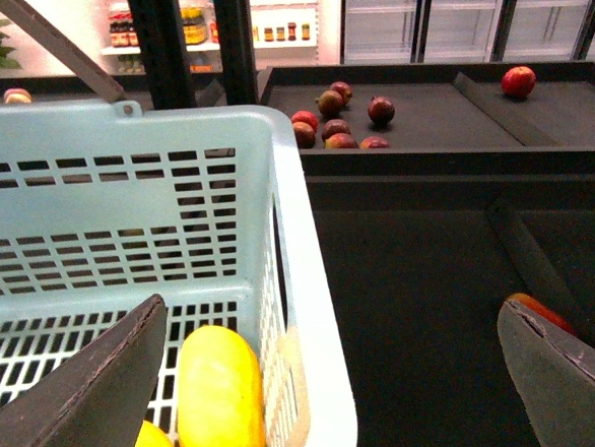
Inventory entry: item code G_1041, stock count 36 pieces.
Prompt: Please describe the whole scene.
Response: A pale slotted crate holding yellow fruit stands on the left, in front of dark bins or display counters. Several round red fruits lie on the dark surfaces, and shelves with small colorful items are in the background. Parts of a gripper show at the left and right edges.

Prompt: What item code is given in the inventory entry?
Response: The item code is G_1041.

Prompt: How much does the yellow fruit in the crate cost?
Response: I can't tell its price from the photo.

Prompt: how far between the mango at pixel (220, 393) and the spot at pixel (224, 288)
I need it in cm. No need to be exact. Digits only.
Response: 14

Prompt: Which sits in front relative to the camera, the spot at pixel (201, 323) or the spot at pixel (158, 309)?
Response: spot at pixel (158, 309)

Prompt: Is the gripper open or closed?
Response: The gripper is open.

Prompt: Find the depth of the spot at pixel (86, 228). I need it in cm. No need to be exact. Digits only.
Response: 33

Prompt: From the viewpoint of this shot, is the mango at pixel (220, 393) under 20 centimetres away? Yes or no?
Response: no

